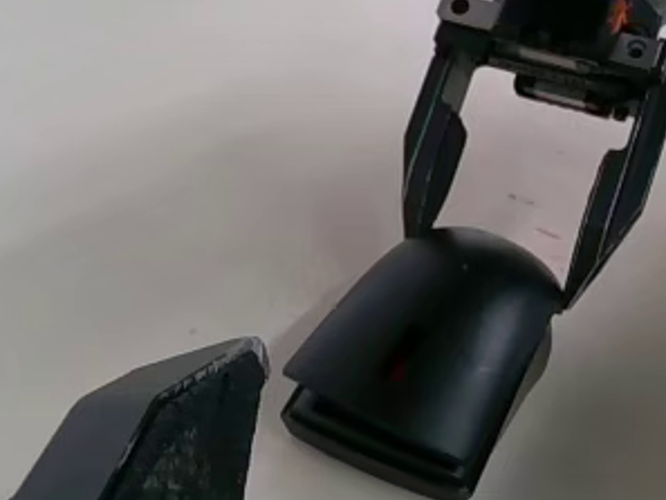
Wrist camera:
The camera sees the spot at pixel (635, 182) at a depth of 27.2 cm.
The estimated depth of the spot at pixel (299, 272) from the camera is 31.9 cm.
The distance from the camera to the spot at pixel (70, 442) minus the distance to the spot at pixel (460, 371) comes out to -17.0 cm.
